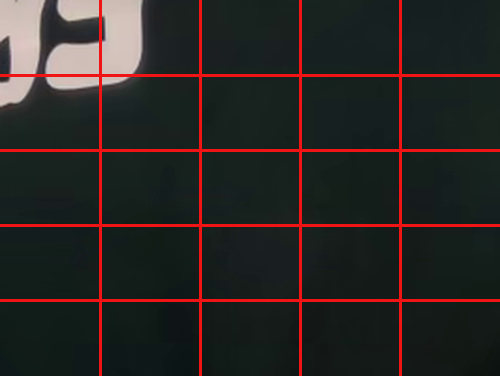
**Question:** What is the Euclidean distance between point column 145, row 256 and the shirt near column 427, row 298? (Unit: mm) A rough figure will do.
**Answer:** Around 83 millimeters, point to point.

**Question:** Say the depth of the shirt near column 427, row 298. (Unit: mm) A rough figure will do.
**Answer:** That's 244 millimeters.

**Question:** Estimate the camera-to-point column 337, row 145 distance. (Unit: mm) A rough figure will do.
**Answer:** Somewhere near 272 millimeters.

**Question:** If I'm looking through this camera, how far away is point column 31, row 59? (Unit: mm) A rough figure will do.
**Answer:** Roughly 345 millimeters from the viewpoint.

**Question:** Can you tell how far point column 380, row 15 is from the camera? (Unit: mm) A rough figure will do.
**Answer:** Roughly 277 millimeters.

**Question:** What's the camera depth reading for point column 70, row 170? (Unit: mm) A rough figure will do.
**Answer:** The depth is 321 millimeters.

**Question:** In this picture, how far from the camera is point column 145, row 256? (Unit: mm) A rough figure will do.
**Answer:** Roughly 295 millimeters from the viewpoint.

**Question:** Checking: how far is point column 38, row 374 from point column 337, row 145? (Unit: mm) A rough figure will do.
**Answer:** I'd say 102 millimeters.

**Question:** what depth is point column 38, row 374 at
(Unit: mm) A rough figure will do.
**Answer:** Its depth is about 303 millimeters.

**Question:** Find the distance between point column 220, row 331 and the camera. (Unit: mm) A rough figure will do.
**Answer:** Point column 220, row 331 sits about 274 millimeters away.

